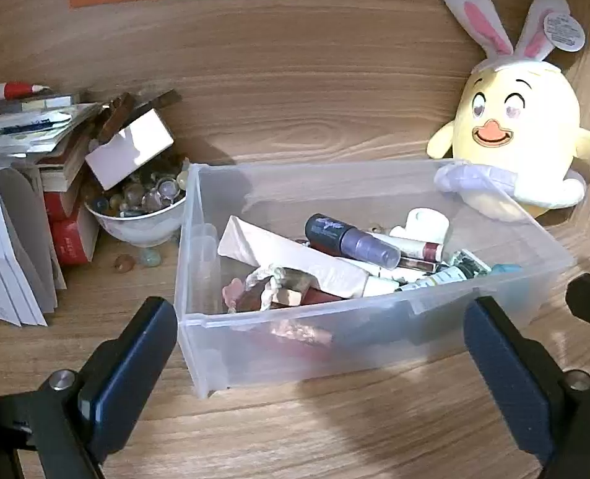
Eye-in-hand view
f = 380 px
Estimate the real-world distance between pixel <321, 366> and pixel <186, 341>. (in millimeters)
About 88 mm apart.
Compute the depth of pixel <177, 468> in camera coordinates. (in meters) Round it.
Roughly 0.18 m from the viewpoint.
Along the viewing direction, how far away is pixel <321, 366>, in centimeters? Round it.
23 cm from the camera.
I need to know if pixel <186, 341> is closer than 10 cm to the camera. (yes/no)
no
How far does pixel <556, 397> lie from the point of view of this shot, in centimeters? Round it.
6 cm.
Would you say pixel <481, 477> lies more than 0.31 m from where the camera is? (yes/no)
no
